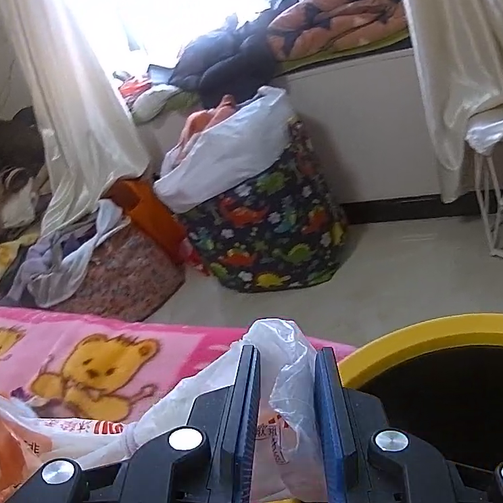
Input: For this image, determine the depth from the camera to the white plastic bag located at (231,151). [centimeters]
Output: The camera is 114.6 cm from the white plastic bag located at (231,151).
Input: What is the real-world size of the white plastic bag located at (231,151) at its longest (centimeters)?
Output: It's about 49.7 cm long.
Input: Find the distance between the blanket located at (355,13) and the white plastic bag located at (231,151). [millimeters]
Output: The distance is about 641 mm.
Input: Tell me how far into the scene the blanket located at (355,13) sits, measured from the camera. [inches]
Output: Looks like 47.2 in.
